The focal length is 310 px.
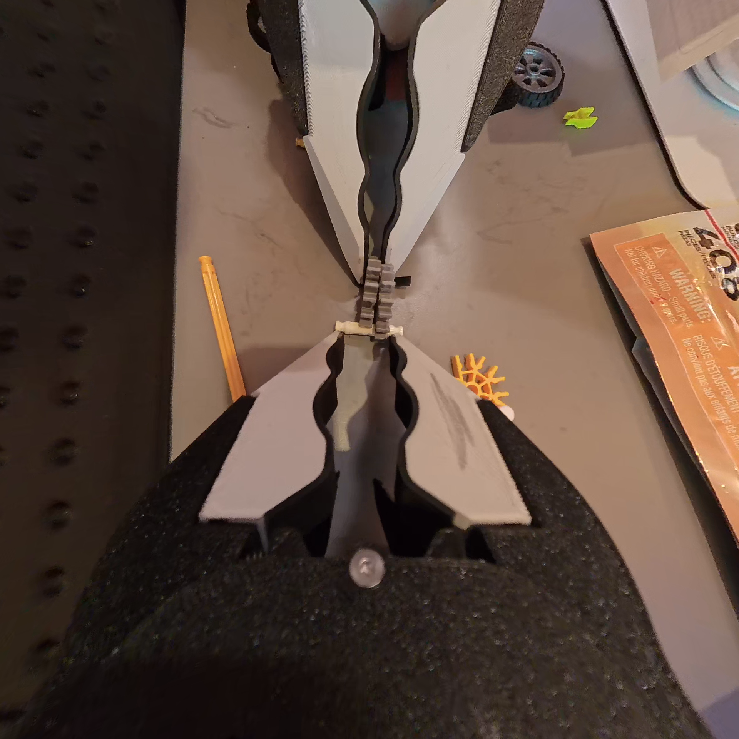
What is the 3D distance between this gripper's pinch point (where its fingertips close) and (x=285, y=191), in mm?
95

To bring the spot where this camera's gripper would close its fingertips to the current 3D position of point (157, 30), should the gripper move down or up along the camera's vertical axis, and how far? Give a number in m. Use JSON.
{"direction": "up", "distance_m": 0.163}

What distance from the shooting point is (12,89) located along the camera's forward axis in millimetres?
138

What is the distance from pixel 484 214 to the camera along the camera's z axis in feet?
0.594

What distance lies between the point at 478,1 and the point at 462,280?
0.329 ft

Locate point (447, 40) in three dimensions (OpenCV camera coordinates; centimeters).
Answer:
(2.6, -10.9, 10.3)

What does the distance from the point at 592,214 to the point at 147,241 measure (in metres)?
0.245

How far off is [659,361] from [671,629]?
0.127 metres

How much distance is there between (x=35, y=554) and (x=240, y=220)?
0.159 metres

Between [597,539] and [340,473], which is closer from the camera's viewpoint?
[597,539]

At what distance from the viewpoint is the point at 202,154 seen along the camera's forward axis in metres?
0.167

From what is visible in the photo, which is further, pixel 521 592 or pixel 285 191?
pixel 285 191

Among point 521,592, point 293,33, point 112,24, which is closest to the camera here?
point 521,592

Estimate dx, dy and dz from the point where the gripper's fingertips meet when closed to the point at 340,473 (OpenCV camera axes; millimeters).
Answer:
(-14, 62, -11)

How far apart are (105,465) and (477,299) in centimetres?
18.2

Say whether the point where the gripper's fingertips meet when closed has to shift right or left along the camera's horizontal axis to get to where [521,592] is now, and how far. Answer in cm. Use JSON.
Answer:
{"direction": "right", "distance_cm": 2.3}

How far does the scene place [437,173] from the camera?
0.124 m

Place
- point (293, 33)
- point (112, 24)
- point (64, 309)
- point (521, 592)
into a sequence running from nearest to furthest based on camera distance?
point (521, 592), point (293, 33), point (64, 309), point (112, 24)

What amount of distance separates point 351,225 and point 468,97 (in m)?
0.060

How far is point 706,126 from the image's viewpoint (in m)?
0.213

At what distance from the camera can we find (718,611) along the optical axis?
0.149 meters

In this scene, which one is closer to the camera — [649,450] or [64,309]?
[64,309]

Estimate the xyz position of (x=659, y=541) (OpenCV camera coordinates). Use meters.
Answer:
(0.143, 0.085, 0.153)

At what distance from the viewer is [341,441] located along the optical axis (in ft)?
0.478

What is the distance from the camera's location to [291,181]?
6.70 inches

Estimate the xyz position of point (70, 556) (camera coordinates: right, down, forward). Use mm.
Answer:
(-104, 65, 108)

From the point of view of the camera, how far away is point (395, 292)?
0.540 feet
